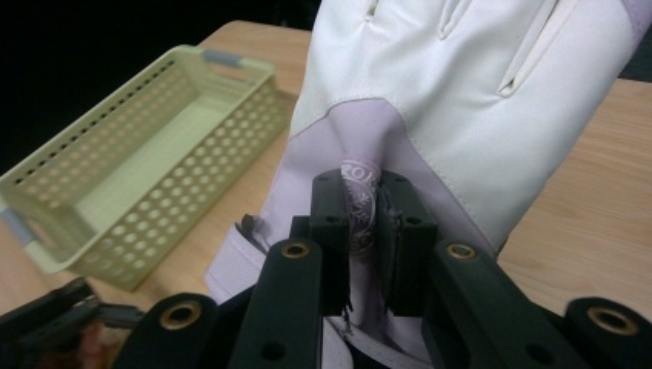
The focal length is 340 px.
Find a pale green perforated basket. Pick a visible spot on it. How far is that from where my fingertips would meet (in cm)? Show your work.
Where the fingertips would meet: at (351, 203), depth ≈ 11.2 cm
Pale green perforated basket: at (46, 191), depth ≈ 41.4 cm
Ahead = object depth - fingertip depth = 41.4 - 11.2 = 30.2 cm
Right of the fingertips ≈ -35.6 cm
Down from the fingertips ≈ 0.3 cm
Straight-line distance = √(ahead² + right² + down²) = √(30.2² + (-35.6)² + 0.3²) = 46.7 cm
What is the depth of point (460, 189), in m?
0.103
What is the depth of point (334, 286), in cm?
7.7
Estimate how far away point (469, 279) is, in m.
0.060
